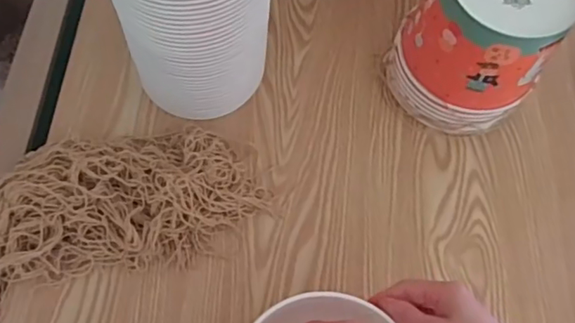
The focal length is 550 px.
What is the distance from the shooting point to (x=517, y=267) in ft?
2.140

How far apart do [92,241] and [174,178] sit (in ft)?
0.384

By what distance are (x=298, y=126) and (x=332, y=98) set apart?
0.191 feet

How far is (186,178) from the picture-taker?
58.0 cm

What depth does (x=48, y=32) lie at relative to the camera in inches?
28.77

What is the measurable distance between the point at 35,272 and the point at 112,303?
8.9 cm

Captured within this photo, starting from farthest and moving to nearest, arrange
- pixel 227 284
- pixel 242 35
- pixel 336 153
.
1. pixel 336 153
2. pixel 227 284
3. pixel 242 35

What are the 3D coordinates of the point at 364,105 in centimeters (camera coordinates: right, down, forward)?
(9.4, -7.3, 70.2)

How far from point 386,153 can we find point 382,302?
0.231 m

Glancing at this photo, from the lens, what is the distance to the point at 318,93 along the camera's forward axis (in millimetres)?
705

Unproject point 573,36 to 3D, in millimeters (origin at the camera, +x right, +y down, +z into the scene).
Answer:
(382, -172, 765)

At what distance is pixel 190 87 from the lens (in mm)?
609

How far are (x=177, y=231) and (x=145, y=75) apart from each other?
0.608 ft

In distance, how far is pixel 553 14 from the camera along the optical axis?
0.542m

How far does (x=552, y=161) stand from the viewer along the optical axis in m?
0.694

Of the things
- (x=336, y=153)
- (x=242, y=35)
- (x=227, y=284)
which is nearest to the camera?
(x=242, y=35)

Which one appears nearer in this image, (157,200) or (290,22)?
(157,200)

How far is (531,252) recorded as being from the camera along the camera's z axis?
66.0 cm

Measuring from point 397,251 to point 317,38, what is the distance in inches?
11.36

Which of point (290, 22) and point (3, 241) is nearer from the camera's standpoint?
point (3, 241)

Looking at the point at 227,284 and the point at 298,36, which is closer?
the point at 227,284

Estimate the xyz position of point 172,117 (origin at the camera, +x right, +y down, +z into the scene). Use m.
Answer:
(-0.146, -0.056, 0.672)

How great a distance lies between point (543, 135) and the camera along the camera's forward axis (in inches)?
27.89
